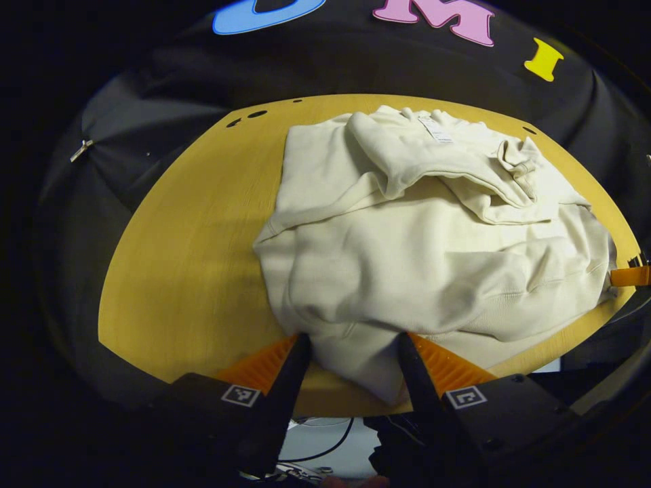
> Tell me how far into the scene the spot at pixel <329, 305> sits, measured from the camera. Measure in millimeters.
142 mm.
> Tell me how far into the scene the spot at pixel <218, 337> sits, measured from the camera. Measure in millimeters.
143 mm.
> Tell me how far into the scene the spot at pixel <489, 236> sits, measured from the camera. Measure in millimeters.
165 mm.
> Tell me how far into the scene the spot at pixel <232, 272> sits, measured from the camera. Measure in millimeters.
179 mm.
> Tell me how far into the scene the spot at pixel <232, 316> sits, measured from the camera. Measure in millimeters.
154 mm.
